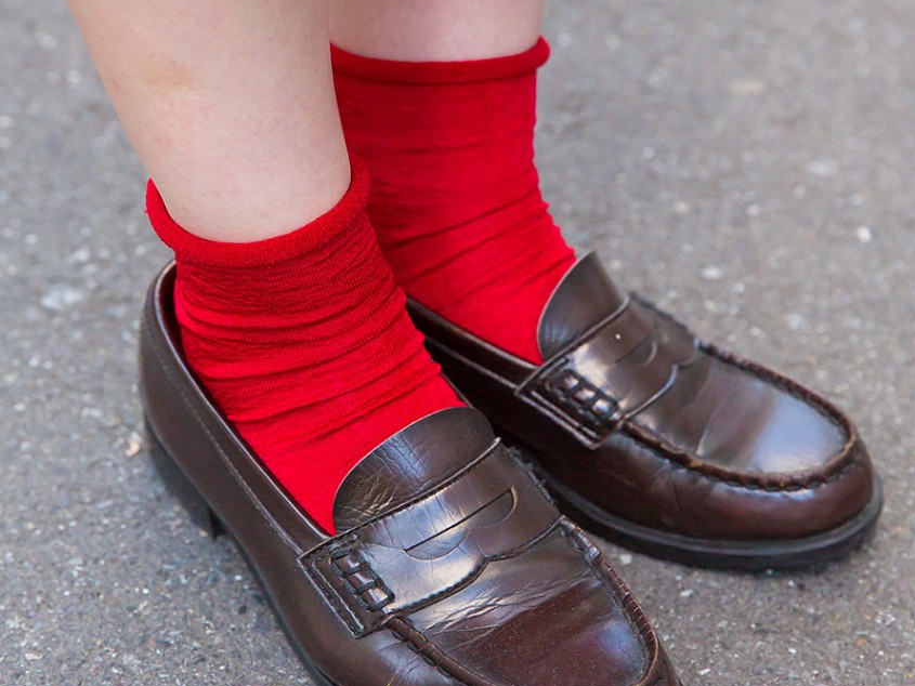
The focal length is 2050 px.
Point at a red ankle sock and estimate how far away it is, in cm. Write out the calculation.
Location: (304, 342)
Edge pixels: (153, 184), (369, 450)
Size in the image = √((369 - 153)² + (450 - 184)²) = 343 px
True size ≈ 11.8 cm
Depth = focal length × true size / size in the image = 2050 × 11.8 / 343 = 70.5 cm
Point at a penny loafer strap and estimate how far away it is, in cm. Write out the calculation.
Location: (431, 543)
Edge pixels: (326, 596), (538, 488)
Size in the image = √((538 - 326)² + (596 - 488)²) = 238 px
True size ≈ 8.1 cm
Depth = focal length × true size / size in the image = 2050 × 8.1 / 238 = 69.8 cm
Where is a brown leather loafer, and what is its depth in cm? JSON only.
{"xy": [442, 599], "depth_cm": 68.6}
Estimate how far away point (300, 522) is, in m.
0.706
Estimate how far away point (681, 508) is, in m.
0.757
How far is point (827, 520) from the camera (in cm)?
76.0
